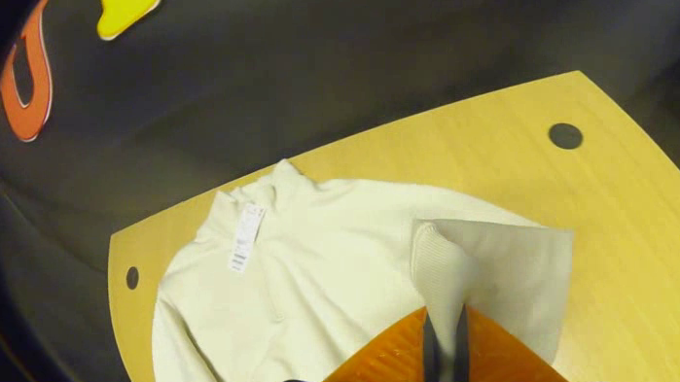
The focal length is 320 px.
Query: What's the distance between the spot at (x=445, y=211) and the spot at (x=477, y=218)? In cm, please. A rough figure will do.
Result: Looks like 4 cm.
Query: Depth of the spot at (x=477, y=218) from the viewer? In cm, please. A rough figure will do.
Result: About 34 cm.
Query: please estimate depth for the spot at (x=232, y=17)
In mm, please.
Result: Close to 313 mm.
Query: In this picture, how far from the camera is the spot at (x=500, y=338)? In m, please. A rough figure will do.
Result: I'd say 0.10 m.
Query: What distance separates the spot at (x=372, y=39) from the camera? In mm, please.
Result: About 369 mm from the camera.
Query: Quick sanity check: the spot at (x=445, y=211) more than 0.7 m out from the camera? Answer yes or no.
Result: No
